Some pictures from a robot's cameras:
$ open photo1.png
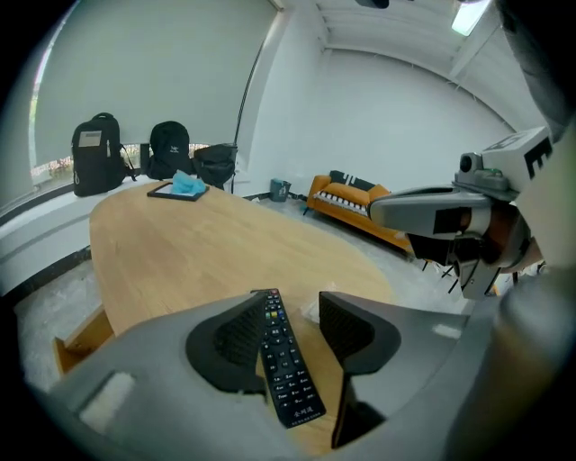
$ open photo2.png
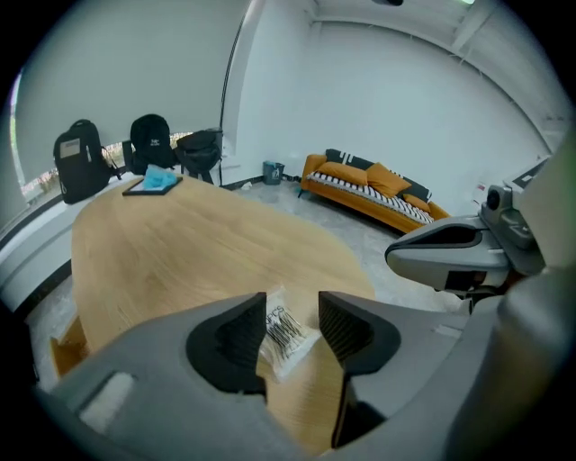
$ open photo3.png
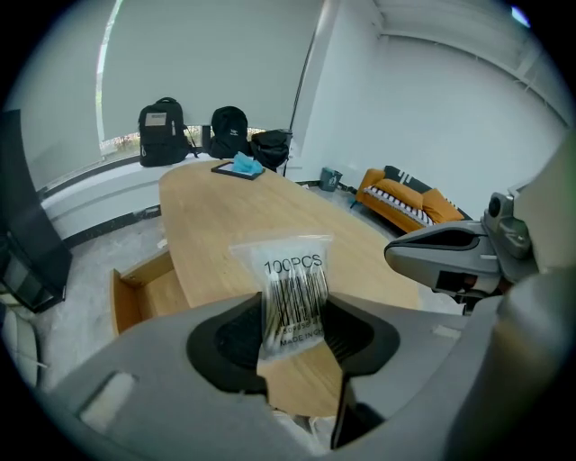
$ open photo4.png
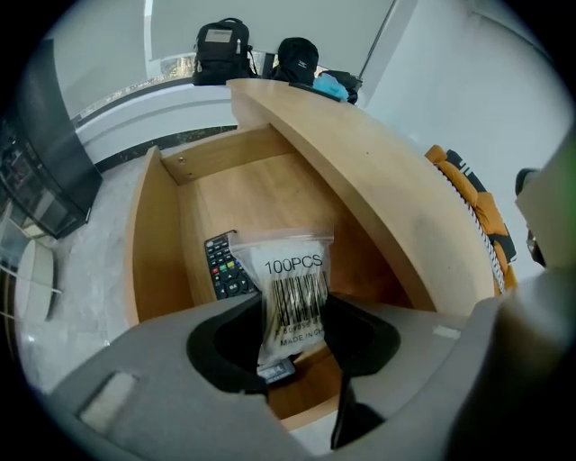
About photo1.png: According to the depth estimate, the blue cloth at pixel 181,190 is 0.42 metres from the camera.
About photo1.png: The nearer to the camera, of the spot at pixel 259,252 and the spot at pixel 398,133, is the spot at pixel 259,252.
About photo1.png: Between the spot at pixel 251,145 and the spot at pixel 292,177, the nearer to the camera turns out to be the spot at pixel 251,145.
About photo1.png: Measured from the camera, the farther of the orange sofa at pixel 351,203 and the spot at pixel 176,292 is the orange sofa at pixel 351,203.
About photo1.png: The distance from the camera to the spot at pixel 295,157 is 2.12 metres.
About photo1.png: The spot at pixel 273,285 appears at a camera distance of 0.22 metres.
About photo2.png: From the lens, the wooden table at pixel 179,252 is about 0.22 metres away.
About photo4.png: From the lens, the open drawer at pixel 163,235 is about 0.13 metres away.
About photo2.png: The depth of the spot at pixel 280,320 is 0.14 metres.
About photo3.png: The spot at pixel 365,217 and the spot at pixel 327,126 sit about 1.22 metres from each other.
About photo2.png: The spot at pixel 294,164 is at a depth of 2.11 metres.
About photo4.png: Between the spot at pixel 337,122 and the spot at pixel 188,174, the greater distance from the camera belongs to the spot at pixel 188,174.
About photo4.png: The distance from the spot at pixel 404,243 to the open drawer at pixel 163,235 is 0.23 metres.
